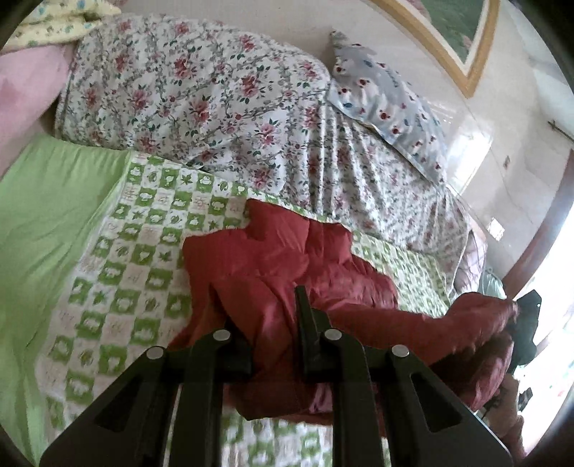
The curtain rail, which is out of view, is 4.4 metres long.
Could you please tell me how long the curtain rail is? The curtain rail is 4.4 metres long.
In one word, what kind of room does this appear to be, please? Bedroom
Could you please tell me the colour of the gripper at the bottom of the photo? Black
Is the floral quilt at pixel (201,100) nearer than 700mm to the camera or not? yes
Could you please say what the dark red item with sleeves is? A padded jacket
